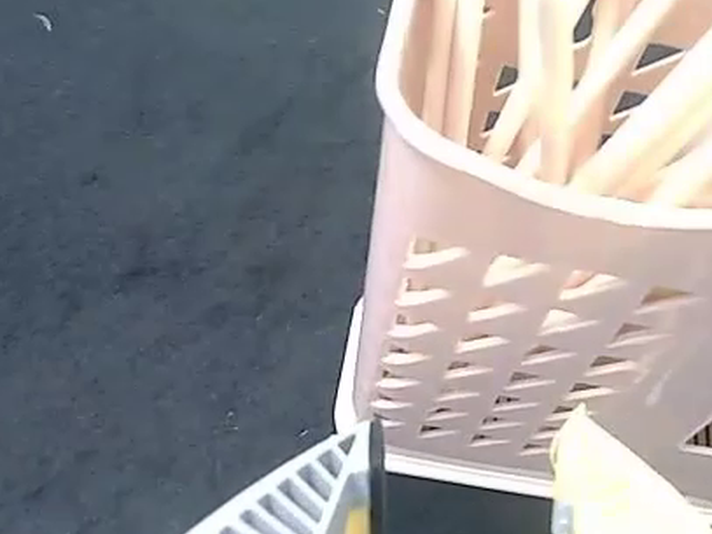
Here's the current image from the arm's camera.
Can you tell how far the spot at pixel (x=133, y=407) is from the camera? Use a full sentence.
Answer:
From where the picture was taken, the spot at pixel (x=133, y=407) is about 25.5 centimetres away.
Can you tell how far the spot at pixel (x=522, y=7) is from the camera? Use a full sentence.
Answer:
From where the picture was taken, the spot at pixel (x=522, y=7) is about 17.1 centimetres away.
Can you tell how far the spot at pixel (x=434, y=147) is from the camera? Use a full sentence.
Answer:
From where the picture was taken, the spot at pixel (x=434, y=147) is about 12.5 centimetres away.
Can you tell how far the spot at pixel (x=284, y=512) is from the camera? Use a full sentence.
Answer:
From where the picture was taken, the spot at pixel (x=284, y=512) is about 10.2 centimetres away.
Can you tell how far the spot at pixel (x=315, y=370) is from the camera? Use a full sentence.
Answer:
From where the picture was taken, the spot at pixel (x=315, y=370) is about 26.5 centimetres away.
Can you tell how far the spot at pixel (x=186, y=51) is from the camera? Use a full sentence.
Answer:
From where the picture was taken, the spot at pixel (x=186, y=51) is about 32.2 centimetres away.
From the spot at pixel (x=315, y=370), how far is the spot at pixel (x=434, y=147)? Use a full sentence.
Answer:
The spot at pixel (x=315, y=370) and the spot at pixel (x=434, y=147) are 15.2 centimetres apart.
